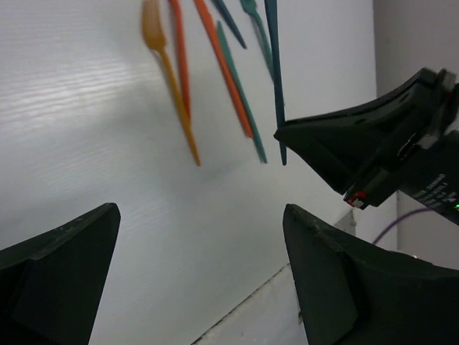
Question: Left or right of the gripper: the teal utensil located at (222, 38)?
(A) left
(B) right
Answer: B

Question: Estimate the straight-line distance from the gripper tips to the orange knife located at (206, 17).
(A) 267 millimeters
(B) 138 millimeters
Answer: A

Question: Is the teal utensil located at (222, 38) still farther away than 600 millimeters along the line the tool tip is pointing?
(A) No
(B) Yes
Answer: A

